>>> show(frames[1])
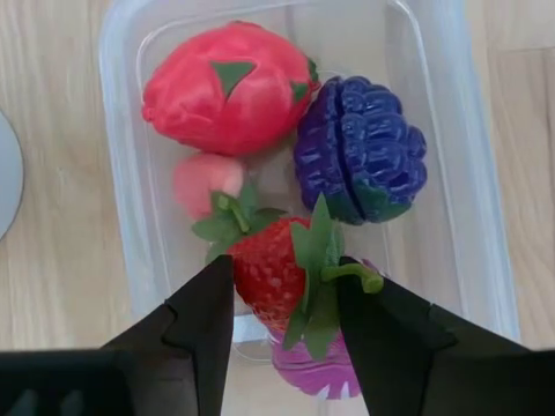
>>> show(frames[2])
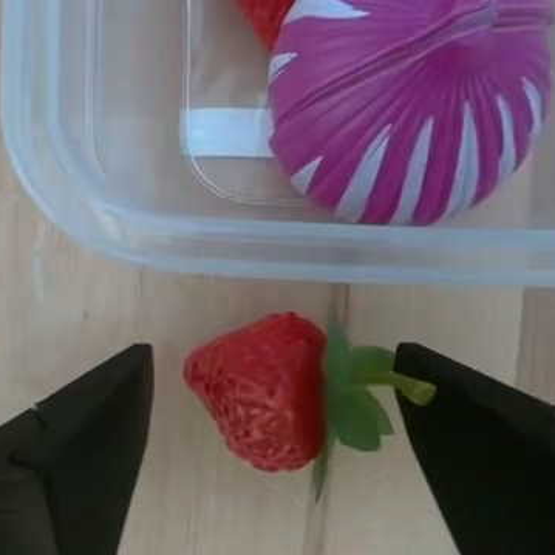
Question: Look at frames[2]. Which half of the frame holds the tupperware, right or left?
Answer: left

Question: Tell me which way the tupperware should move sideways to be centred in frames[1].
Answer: left

